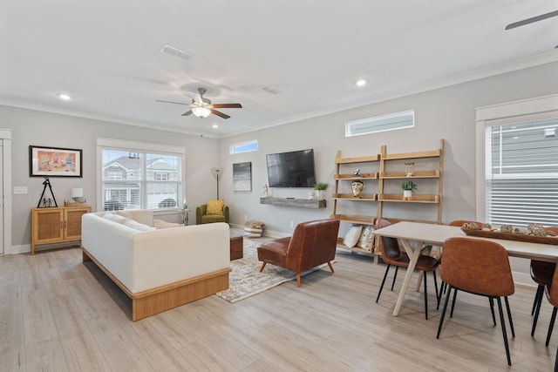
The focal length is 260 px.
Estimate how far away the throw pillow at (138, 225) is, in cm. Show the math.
Opposite edges: (125, 220), (153, 230)
True size ≈ 36.1 cm
Size in the image = sqrt((153 - 125)^2 + (230 - 220)^2) = 30 px
Distance = focal length * true size / size in the image = 260 * 36.1 / 30 = 312.9 cm
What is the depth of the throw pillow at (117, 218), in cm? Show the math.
Opposite edges: (104, 214), (125, 221)
True size ≈ 32.6 cm
Size in the image = sqrt((125 - 104)^2 + (221 - 214)^2) = 22 px
Distance = focal length * true size / size in the image = 260 * 32.6 / 22 = 385.3 cm
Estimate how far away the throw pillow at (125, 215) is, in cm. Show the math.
Opposite edges: (115, 212), (133, 218)
True size ≈ 34.5 cm
Size in the image = sqrt((133 - 115)^2 + (218 - 212)^2) = 19 px
Distance = focal length * true size / size in the image = 260 * 34.5 / 19 = 472.1 cm
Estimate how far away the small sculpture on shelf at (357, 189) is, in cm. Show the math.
Opposite edges: (357, 179), (357, 197)
True size ≈ 31.4 cm
Size in the image = 197 - 179 = 18 px
Distance = focal length * true size / size in the image = 260 * 31.4 / 18 = 453.6 cm
